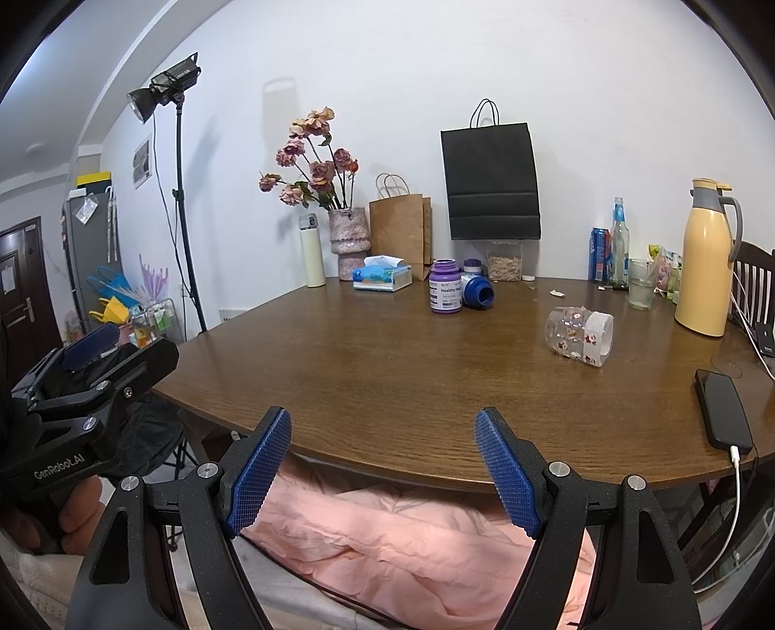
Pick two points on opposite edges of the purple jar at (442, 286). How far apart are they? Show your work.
Actual size ≈ 6.2 cm
Edges: (428, 286), (461, 286)
Size in pixels = 461 − 428 = 33 px
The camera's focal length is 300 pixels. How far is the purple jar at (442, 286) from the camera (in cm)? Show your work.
Depth = focal length × actual size / size in pixels = 300 × 6.2 / 33 = 56.4 cm
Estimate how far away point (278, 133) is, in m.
0.967
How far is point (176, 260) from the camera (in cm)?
149.0
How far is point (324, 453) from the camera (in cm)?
24.8
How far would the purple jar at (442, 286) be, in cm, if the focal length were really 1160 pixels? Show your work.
Depth = focal length × actual size / size in pixels = 1160 × 6.2 / 33 = 217.9 cm
